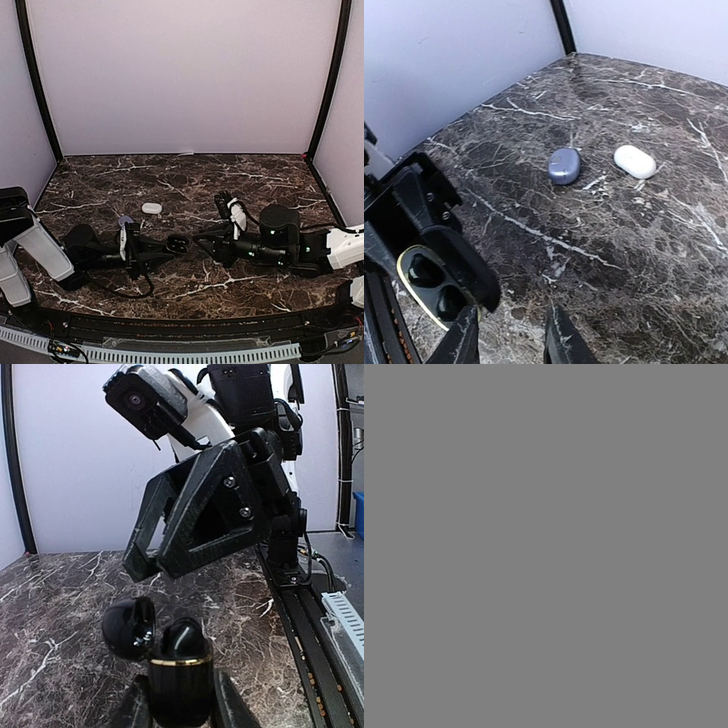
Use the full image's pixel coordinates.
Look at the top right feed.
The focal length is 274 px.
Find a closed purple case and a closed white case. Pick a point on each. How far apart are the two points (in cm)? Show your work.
Closed purple case: pixel (565, 164), depth ≈ 38.1 cm
Closed white case: pixel (635, 161), depth ≈ 34.4 cm
Gap across the image ≈ 9.2 cm
Depth gap = 38.1 - 34.4 = 3.7 cm
Straight-line distance = √(gap across the image² + depth gap²) = √(9.2² + 3.7²) = 9.9 cm
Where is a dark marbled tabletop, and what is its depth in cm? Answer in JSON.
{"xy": [646, 251], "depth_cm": 27.1}
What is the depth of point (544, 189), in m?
0.394
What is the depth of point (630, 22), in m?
0.568
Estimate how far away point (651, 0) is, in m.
0.475
